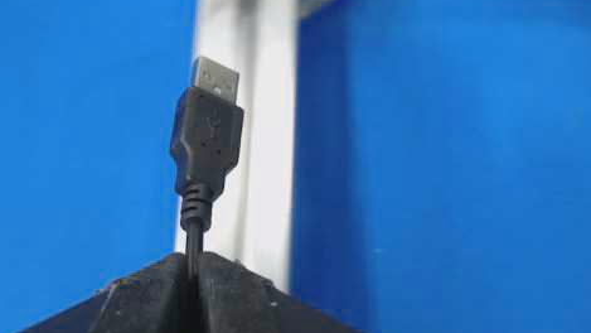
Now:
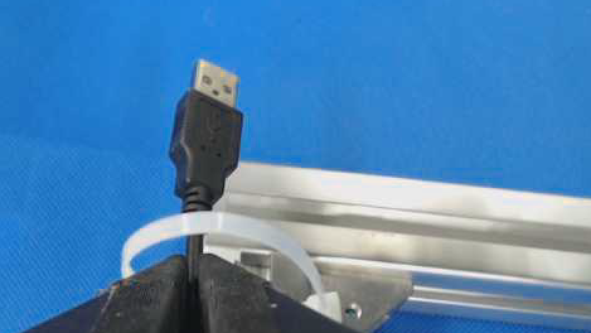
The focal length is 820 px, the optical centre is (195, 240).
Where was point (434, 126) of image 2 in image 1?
out of view
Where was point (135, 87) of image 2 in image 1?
out of view
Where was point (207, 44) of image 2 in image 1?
out of view
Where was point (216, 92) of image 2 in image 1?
moved
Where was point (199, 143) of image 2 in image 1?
moved
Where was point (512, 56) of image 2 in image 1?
out of view
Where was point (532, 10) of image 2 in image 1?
out of view
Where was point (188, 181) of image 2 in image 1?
moved
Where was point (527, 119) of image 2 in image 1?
out of view
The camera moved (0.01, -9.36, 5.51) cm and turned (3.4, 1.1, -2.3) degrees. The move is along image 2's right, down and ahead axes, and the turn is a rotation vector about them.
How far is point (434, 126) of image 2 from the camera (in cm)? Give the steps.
Match in image 1: out of view, so can't triangulate
Depth ≈ 26.7 cm
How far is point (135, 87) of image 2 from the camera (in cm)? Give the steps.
Match in image 1: out of view, so can't triangulate
Depth ≈ 26.8 cm
